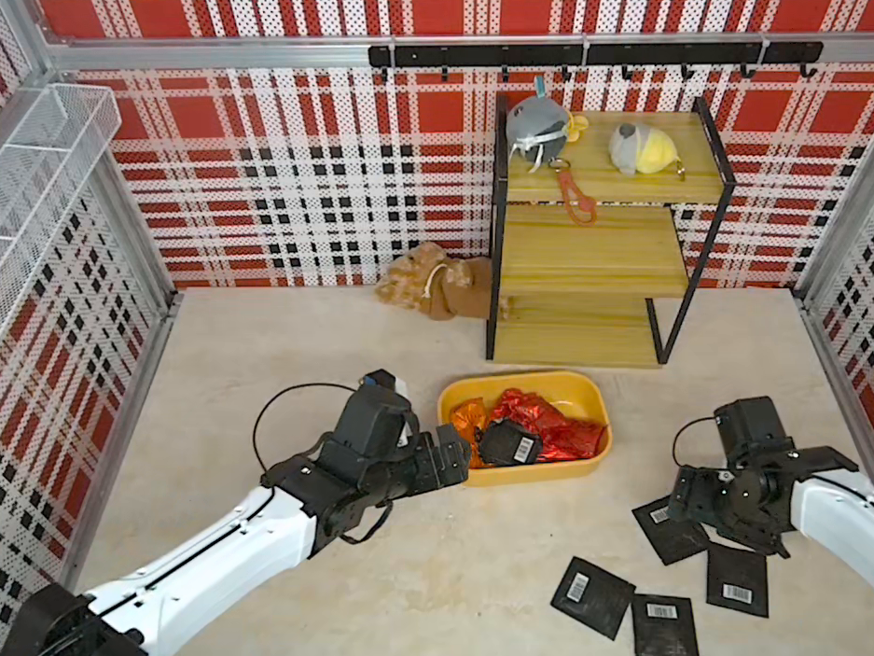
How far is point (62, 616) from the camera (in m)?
0.436
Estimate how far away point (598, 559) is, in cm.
92.3
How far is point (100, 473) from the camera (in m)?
1.064
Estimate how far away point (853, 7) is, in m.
0.893
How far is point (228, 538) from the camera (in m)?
0.527
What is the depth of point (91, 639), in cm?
45.2
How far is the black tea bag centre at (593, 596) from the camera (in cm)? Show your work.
Actual size ≈ 9.2 cm
Endpoints: (560, 579), (626, 612)
Size in pixels = √((626 - 560)² + (612 - 579)²) = 74 px
Focal length ≈ 680 px
Distance from the camera = focal length · actual size / size in pixels = 680 · 9.2 / 74 = 84.5 cm
